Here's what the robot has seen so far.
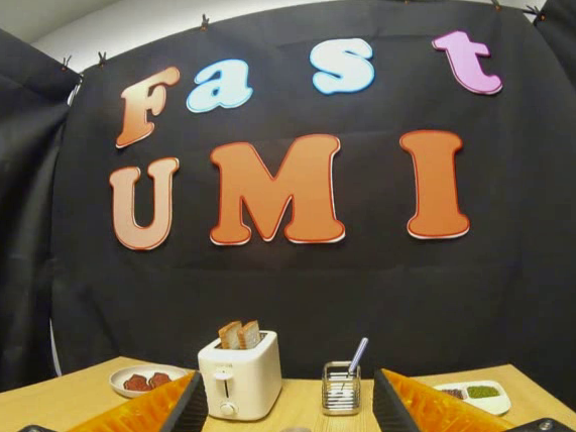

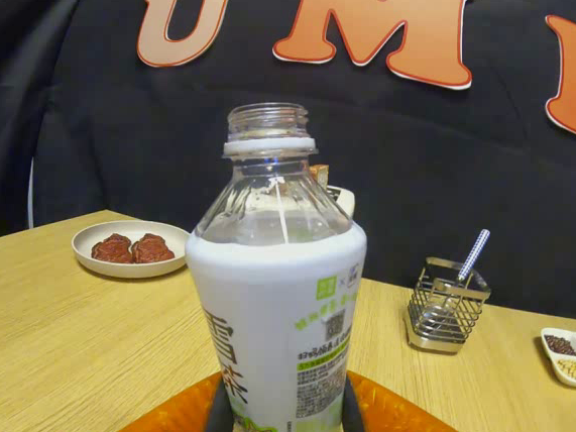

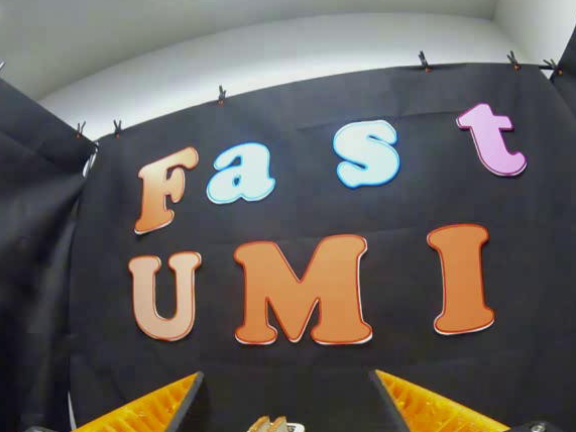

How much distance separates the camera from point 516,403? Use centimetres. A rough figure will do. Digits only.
46
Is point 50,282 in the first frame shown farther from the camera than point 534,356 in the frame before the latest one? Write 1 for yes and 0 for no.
1
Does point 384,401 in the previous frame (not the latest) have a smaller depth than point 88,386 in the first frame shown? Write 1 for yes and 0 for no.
1
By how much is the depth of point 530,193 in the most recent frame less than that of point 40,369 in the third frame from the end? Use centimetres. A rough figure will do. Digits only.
12
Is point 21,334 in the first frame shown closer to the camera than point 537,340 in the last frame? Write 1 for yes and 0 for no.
0
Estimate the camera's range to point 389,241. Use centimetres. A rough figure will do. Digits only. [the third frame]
68
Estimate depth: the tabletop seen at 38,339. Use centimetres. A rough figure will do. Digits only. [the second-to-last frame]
19
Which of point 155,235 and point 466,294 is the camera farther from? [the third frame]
point 155,235
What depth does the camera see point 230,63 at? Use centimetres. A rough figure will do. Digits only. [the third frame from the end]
82
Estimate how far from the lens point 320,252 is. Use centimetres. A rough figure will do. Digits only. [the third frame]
71
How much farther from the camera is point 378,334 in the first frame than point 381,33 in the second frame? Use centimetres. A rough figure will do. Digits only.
19
